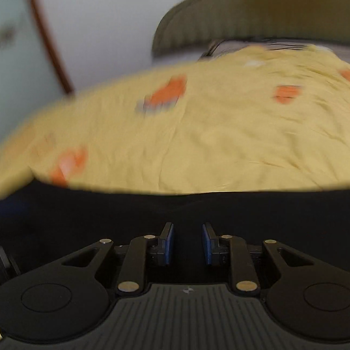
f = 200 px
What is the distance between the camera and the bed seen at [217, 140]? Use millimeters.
That's 250 millimeters.
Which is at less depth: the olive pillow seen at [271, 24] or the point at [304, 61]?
The point at [304, 61] is closer.
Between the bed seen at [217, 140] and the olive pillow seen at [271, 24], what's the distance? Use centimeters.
About 112.9 centimeters.
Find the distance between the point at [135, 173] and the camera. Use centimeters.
Its depth is about 24.7 centimeters.
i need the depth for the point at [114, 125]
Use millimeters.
That's 363 millimeters.
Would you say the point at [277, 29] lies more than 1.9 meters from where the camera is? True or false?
false
